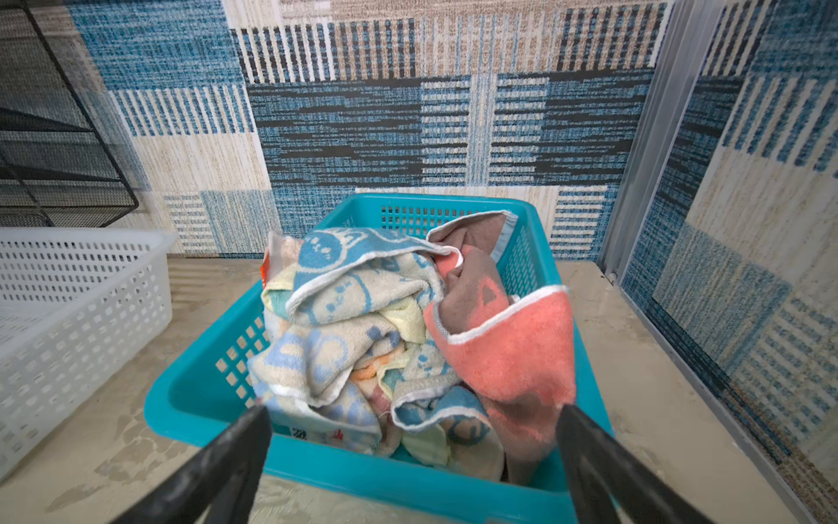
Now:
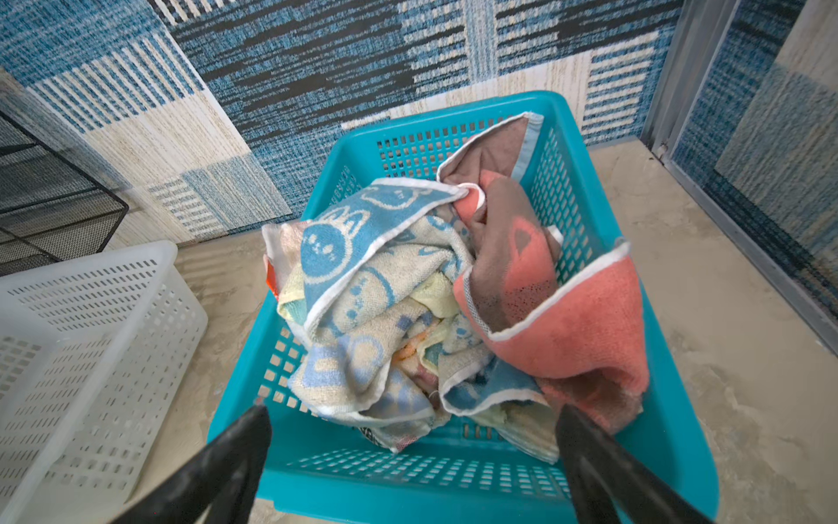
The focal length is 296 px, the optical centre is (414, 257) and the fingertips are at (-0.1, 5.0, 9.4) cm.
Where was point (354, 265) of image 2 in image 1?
[346, 265]
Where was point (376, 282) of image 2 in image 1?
[359, 289]
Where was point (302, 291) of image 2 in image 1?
[291, 282]
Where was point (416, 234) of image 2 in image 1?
[401, 266]
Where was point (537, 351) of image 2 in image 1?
[486, 362]
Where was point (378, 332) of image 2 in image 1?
[348, 334]
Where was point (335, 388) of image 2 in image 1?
[295, 372]
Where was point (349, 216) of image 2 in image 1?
[350, 233]
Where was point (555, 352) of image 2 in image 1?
[502, 366]
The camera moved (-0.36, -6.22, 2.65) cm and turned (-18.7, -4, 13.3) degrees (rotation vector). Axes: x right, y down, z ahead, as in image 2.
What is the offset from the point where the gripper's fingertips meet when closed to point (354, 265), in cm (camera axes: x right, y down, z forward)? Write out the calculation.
Match in image 1: (346, 265)
Lens distortion: small
Without the rotation = (346, 265) rotated by (18.7, 4, -13.3) degrees = (358, 181)
Parallax in y = 181 - 265 = -84 px
Pixels from centre = 181 - 257 = -76 px
Depth = (focal length × move down - pixels from centre × move ahead) / parallax = (296 × (-6.22) - (-76) × 2.65) / (-84) = (-1841.12 - (-201.4)) / (-84) = -1639.72 / (-84) = 19.5 cm
Right of the camera = (x - centre x) × depth / focal length = (354 - 414) × 19.5 / 296 = -4.0 cm
Down from the camera = (y - centre y) × depth / focal length = (265 - 257) × 19.5 / 296 = 0.5 cm
Offset = (right, down, depth) - fingertips = (-4.0, 0.5, 19.5) - (-0.1, 5.0, 9.4) = (-3.9, -4.5, 10.1) cm
Between the fingers? no
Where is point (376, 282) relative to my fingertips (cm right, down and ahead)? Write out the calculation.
Match in image 1: (359, 289)
Lens distortion: small
Without the rotation = (359, 289) rotated by (18.7, 4, -13.3) degrees = (377, 202)
Parallax in y = 202 - 282 = -80 px
Pixels from centre = 202 - 257 = -55 px
Depth = (focal length × move down - pixels from centre × move ahead) / parallax = (296 × (-6.22) - (-55) × 2.65) / (-80) = (-1841.12 - (-145.75)) / (-80) = -1695.37 / (-80) = 21.2 cm
Right of the camera = (x - centre x) × depth / focal length = (376 - 414) × 21.2 / 296 = -2.7 cm
Down from the camera = (y - centre y) × depth / focal length = (282 - 257) × 21.2 / 296 = 1.8 cm
Offset = (right, down, depth) - fingertips = (-2.7, 1.8, 21.2) - (-0.1, 5.0, 9.4) = (-2.6, -3.2, 11.8) cm
Between the fingers? no
